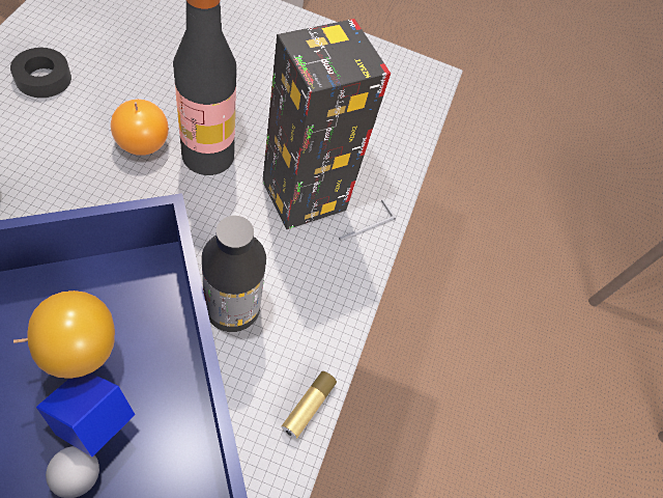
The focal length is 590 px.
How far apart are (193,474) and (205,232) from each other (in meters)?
0.246

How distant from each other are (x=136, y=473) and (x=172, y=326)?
13.7cm

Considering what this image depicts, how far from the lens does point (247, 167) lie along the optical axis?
69.0 centimetres

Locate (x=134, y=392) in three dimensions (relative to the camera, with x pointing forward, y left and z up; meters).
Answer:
(0.542, 0.180, -0.131)

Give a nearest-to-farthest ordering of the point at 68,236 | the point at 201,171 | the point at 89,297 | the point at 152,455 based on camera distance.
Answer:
1. the point at 89,297
2. the point at 152,455
3. the point at 68,236
4. the point at 201,171

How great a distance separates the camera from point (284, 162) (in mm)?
589

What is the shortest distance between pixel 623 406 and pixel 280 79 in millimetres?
1386

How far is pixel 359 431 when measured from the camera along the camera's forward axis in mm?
1385

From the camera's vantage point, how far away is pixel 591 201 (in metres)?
1.847

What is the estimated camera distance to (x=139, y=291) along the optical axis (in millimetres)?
591

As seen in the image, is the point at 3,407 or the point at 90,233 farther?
the point at 90,233

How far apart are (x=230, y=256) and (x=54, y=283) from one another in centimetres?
21.4

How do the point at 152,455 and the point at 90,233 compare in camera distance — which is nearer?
the point at 152,455

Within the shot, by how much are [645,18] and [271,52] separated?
217.3 centimetres

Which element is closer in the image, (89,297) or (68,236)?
(89,297)

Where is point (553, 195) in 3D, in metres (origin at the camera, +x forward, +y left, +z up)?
(1.836, -0.686, 0.165)

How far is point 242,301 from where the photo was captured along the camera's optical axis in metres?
0.530

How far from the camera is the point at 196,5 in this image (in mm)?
498

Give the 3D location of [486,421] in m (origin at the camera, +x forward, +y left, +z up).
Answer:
(1.445, -0.376, -0.419)

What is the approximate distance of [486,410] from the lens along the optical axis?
1.459 metres

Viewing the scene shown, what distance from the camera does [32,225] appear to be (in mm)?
531

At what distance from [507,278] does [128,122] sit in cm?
126.5

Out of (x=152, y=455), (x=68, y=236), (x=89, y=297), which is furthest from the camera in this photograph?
(x=68, y=236)
